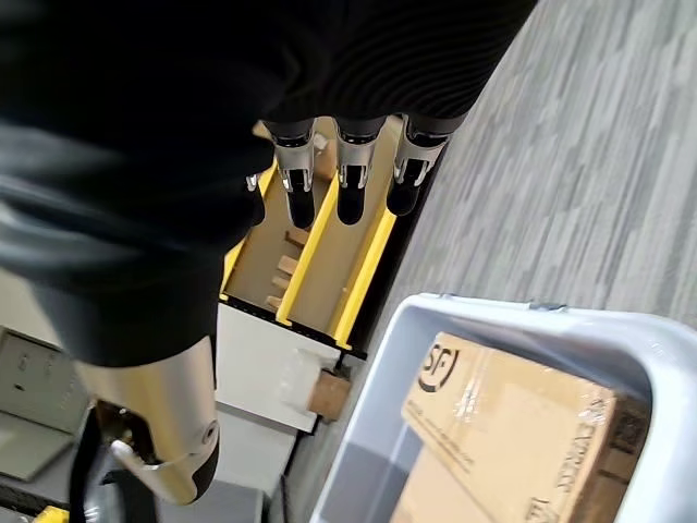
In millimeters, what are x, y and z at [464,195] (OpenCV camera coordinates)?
(455, -287, 1186)

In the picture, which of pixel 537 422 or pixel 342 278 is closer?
pixel 537 422

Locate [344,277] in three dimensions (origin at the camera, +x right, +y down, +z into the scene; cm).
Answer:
(5.6, -0.6, 156.4)

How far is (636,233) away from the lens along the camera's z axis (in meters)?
0.621

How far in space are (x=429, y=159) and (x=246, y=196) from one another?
100 millimetres

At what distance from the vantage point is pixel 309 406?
148.0 centimetres

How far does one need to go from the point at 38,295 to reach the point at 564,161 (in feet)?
3.406

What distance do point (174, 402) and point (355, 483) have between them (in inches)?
17.34

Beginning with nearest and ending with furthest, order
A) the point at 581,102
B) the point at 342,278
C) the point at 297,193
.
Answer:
1. the point at 297,193
2. the point at 581,102
3. the point at 342,278

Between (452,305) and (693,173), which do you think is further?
(693,173)

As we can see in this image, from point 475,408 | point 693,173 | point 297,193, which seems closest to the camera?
point 297,193

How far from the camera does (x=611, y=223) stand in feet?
2.205

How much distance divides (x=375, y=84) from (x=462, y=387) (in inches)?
12.23

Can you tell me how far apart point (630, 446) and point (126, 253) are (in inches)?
10.36

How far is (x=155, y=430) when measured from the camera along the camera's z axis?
0.261 ft

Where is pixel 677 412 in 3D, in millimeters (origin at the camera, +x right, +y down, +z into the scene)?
(137, 53, 134)

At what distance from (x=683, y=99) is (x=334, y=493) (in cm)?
90.9

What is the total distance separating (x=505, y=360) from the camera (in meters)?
0.283

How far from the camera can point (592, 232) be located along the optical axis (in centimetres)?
70.1

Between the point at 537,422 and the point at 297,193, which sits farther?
the point at 537,422

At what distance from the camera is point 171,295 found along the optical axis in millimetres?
61

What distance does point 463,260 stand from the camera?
1.056 metres

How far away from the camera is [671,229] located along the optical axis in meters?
0.569
